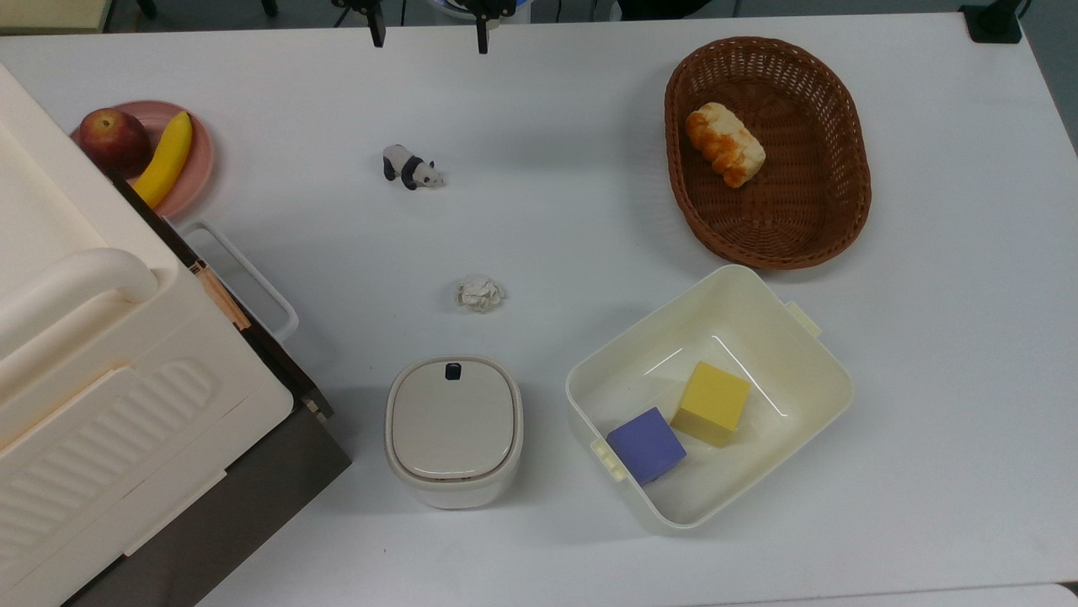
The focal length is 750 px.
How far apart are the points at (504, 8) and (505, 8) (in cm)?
0.2
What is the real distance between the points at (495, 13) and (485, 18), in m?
0.010
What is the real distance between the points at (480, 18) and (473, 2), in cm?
1.7
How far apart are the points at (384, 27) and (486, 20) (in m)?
0.101
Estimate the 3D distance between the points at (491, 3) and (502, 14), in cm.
1.3
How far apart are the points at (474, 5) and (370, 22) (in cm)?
9.4
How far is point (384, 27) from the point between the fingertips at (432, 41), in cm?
4.4
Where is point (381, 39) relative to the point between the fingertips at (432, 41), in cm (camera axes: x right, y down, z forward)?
-4.3, 0.1, -0.9
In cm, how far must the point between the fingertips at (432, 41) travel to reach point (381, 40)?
4.4
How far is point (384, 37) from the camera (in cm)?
66.6
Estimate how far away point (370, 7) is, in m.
0.622
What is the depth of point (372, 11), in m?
0.633
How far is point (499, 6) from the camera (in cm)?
61.1
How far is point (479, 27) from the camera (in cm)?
63.3
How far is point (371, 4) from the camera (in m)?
0.619
